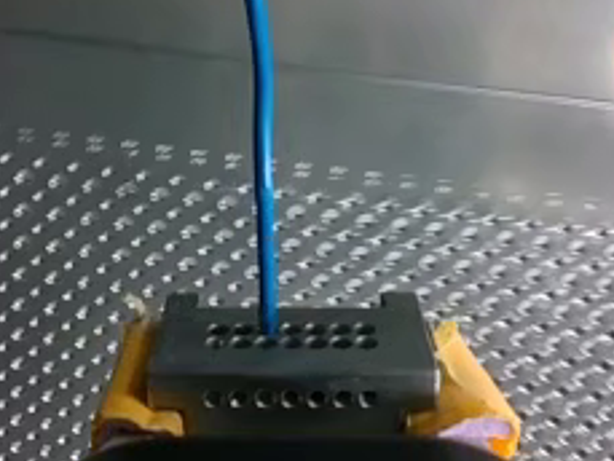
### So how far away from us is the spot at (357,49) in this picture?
The spot at (357,49) sits 434 mm from the camera.

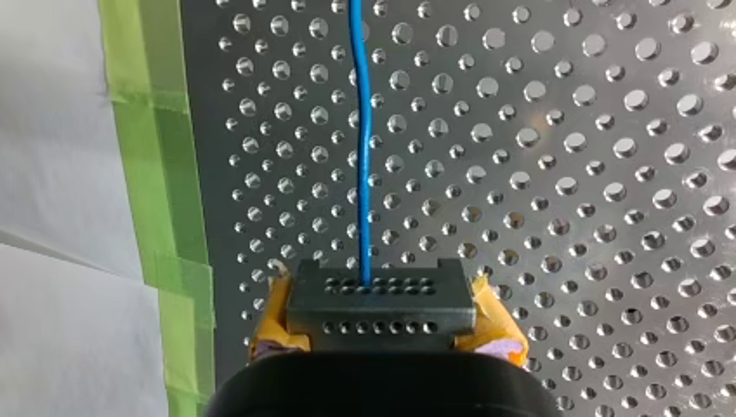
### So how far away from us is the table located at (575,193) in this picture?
The table located at (575,193) sits 236 mm from the camera.

